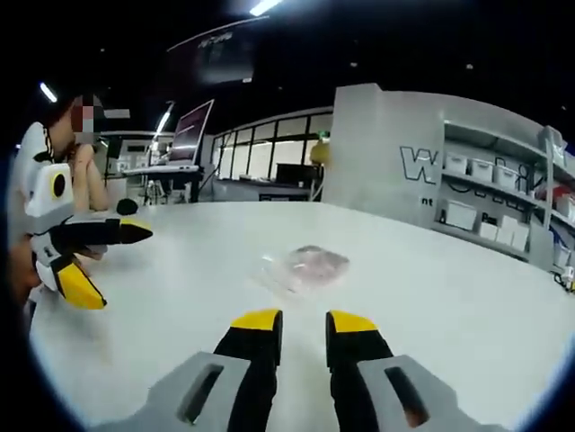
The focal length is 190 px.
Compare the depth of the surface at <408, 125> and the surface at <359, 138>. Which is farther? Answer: The surface at <359, 138>
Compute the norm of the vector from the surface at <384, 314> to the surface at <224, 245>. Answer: 26.3cm
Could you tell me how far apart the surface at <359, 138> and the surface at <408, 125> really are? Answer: 78.0cm
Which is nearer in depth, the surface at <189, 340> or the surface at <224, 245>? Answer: The surface at <189, 340>
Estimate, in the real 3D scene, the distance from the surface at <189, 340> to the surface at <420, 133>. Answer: 292.7cm
